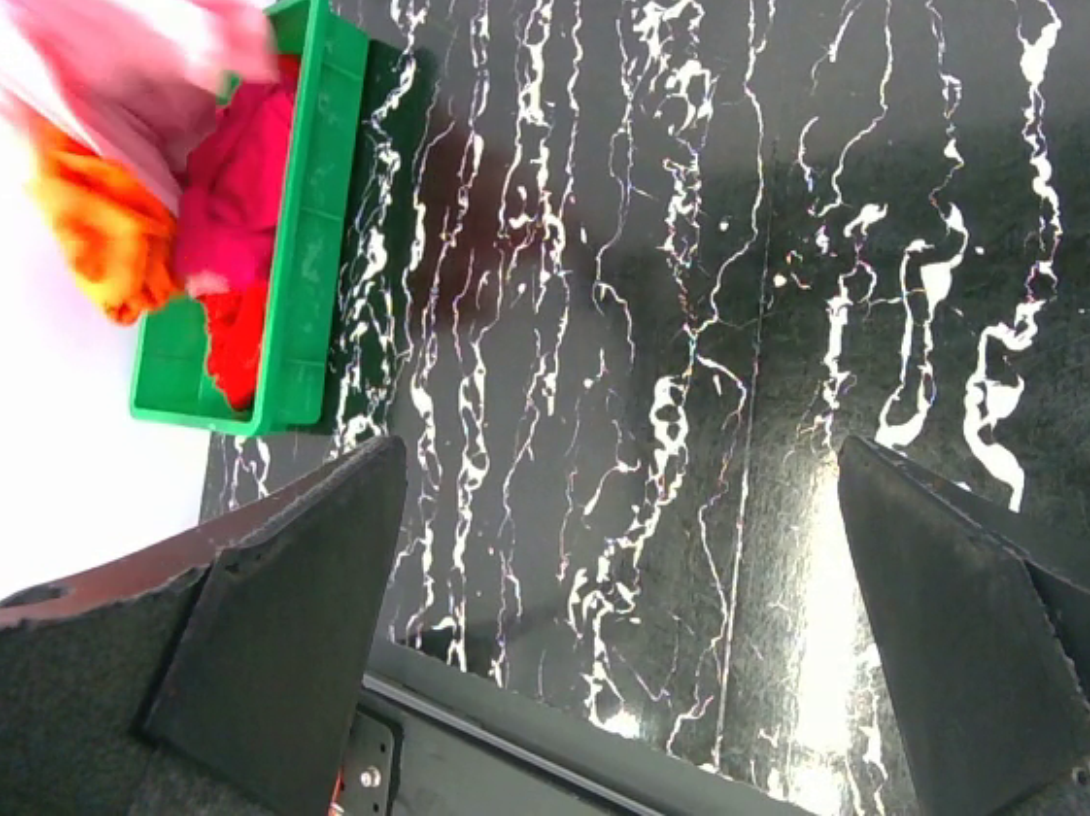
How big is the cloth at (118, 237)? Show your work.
Real size ≈ 12.5 cm
Edges: (66, 134), (155, 309)
Size in the image = √((155 - 66)² + (309 - 134)²) = 196 px
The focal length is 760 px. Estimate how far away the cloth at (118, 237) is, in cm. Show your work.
Distance from the camera = focal length · real size / size in the image = 760 · 12.5 / 196 = 48.5 cm
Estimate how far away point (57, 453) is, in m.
0.695
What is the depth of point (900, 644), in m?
0.118
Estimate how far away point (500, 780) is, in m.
0.469
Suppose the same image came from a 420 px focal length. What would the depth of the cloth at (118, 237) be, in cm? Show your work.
Distance from the camera = focal length · real size / size in the image = 420 · 12.5 / 196 = 26.8 cm
